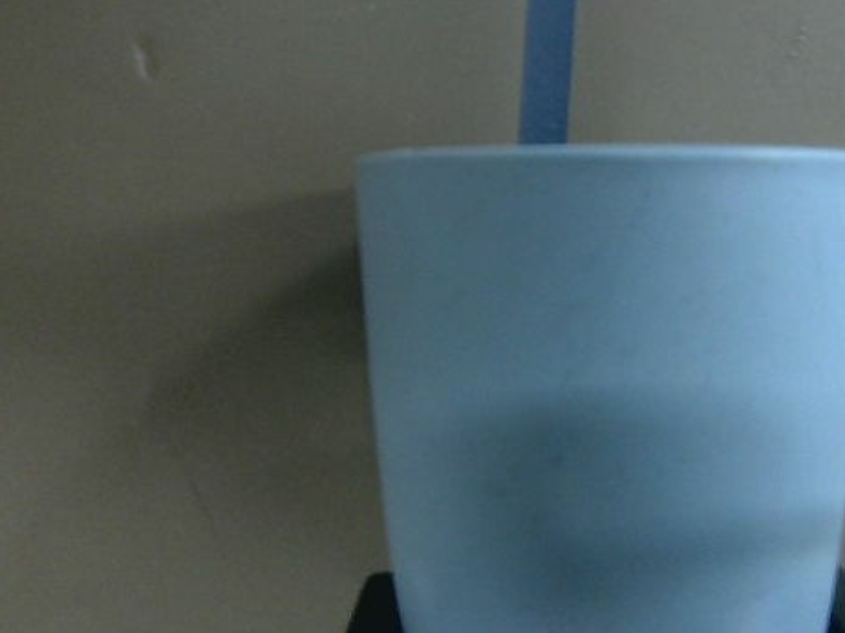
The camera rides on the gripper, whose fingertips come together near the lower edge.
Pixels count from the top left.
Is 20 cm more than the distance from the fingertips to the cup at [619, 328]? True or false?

true

